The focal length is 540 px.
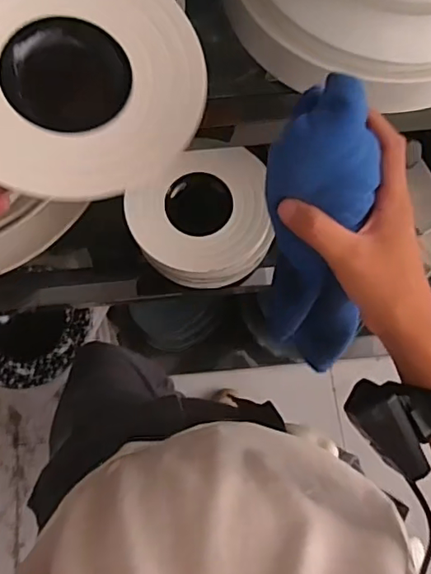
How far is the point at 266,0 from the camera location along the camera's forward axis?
0.492 meters

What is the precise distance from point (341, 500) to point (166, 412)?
0.240 m

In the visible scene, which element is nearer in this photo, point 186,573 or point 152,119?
point 186,573

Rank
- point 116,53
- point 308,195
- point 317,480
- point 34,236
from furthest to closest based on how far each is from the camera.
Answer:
point 34,236
point 317,480
point 116,53
point 308,195

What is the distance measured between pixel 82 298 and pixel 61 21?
0.987 metres

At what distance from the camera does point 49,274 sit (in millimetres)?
1215

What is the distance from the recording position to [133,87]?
38.6cm

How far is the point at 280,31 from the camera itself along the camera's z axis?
0.503 meters

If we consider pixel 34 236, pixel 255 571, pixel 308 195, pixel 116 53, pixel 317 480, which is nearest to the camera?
pixel 255 571

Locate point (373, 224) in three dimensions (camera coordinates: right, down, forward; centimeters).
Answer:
(10.3, -4.2, 34.8)

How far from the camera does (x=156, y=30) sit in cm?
38.8

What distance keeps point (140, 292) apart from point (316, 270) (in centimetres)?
104.6

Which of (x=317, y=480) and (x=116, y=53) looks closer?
(x=116, y=53)

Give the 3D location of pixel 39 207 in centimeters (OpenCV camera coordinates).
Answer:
(-25.2, -11.4, 75.3)

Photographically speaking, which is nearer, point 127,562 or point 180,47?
point 127,562

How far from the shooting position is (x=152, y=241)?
71.7 centimetres

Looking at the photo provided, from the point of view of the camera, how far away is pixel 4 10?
0.358 m

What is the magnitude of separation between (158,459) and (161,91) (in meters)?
0.284

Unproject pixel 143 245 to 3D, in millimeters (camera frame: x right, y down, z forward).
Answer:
(-96, -56, 712)

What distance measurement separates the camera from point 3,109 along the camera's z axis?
35.4 cm

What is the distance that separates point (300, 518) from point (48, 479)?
0.373 m

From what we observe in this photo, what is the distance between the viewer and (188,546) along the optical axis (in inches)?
12.62

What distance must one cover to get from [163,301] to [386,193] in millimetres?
932
